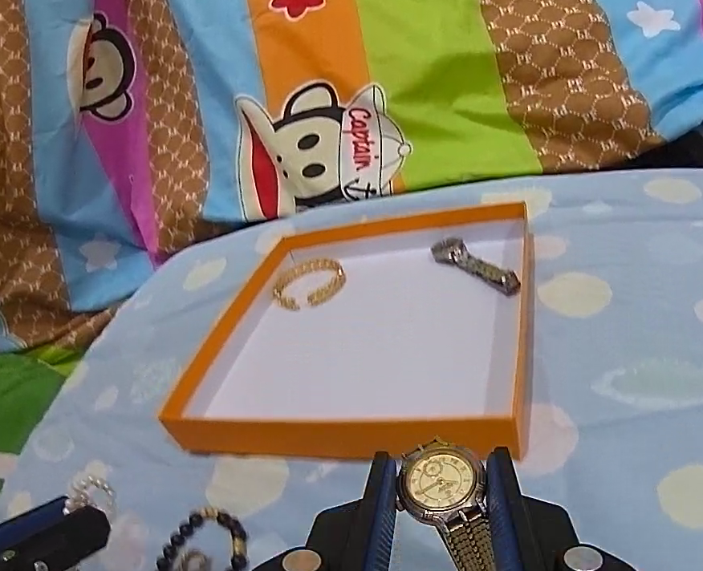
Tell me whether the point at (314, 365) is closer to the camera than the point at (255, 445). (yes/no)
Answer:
No.
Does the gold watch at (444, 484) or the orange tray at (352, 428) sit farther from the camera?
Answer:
orange tray
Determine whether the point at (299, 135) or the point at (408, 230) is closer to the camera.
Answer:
point at (408, 230)
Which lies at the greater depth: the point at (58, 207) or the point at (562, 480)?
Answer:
point at (58, 207)
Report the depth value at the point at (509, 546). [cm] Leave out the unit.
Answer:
7.4
